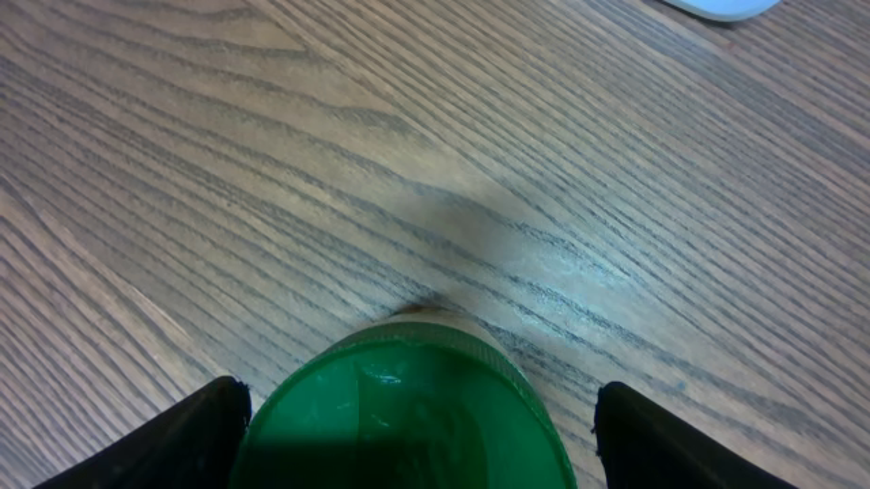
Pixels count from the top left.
How far must the arm move sideways so the gripper is aligned with the green-capped round container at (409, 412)? Answer: 0.3 centimetres to the left
